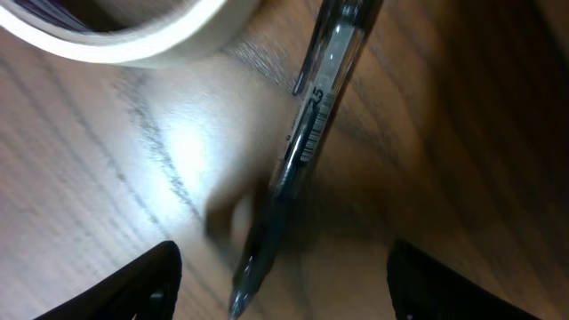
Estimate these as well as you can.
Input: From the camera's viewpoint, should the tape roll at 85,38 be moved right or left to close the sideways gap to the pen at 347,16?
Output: right
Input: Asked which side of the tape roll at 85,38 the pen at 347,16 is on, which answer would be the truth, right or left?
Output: right
